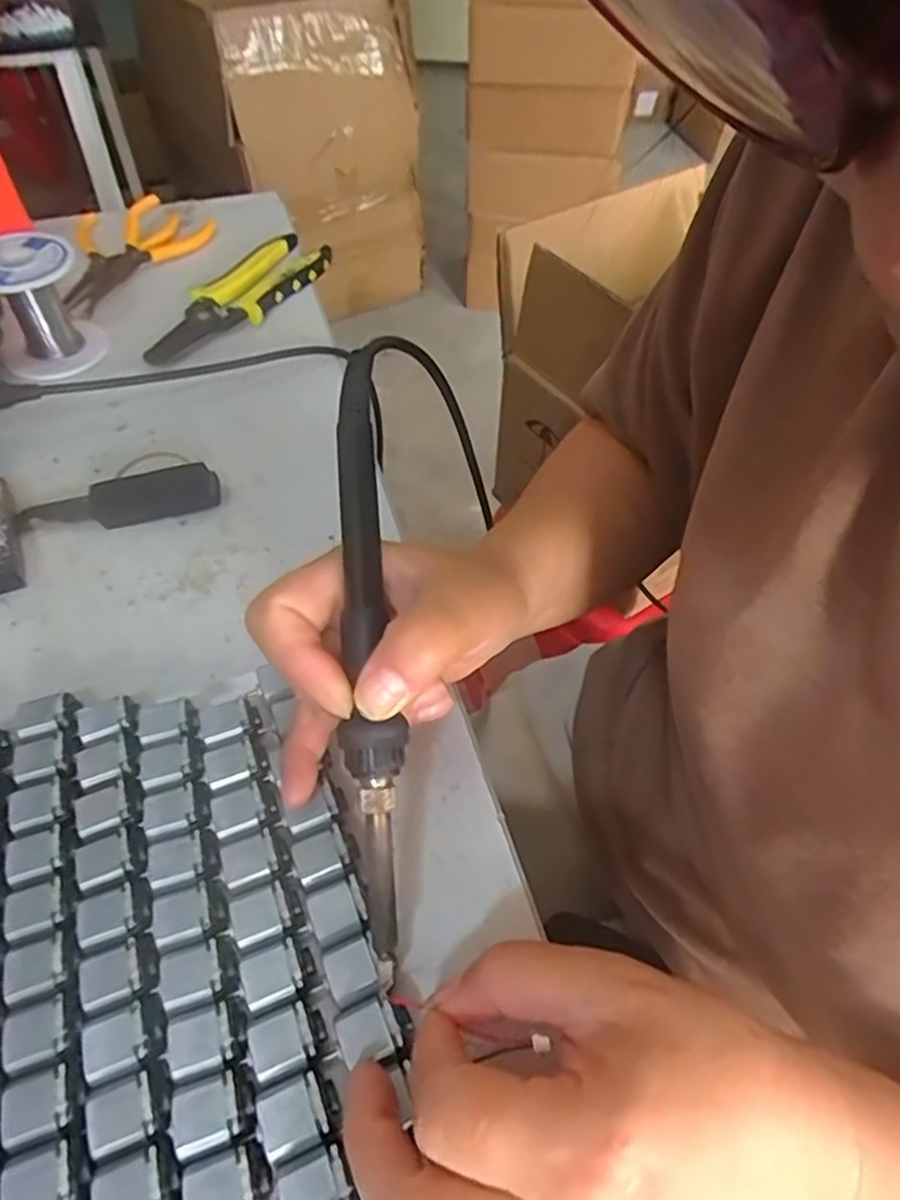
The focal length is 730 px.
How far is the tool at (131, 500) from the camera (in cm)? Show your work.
Edges: (19, 525), (219, 482)
Actual size parallel to the image plane ≈ 10.7 cm
Size in pixels = √((219 − 19)² + (525 − 482)²) = 205 px
Depth = focal length × actual size / size in pixels = 730 × 10.7 / 205 = 38.1 cm
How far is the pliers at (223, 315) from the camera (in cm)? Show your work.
Edges: (148, 364), (325, 244)
Actual size parallel to the image plane ≈ 14.8 cm
Size in pixels = √((325 − 148)² + (364 − 244)²) = 214 px
Depth = focal length × actual size / size in pixels = 730 × 14.8 / 214 = 50.5 cm
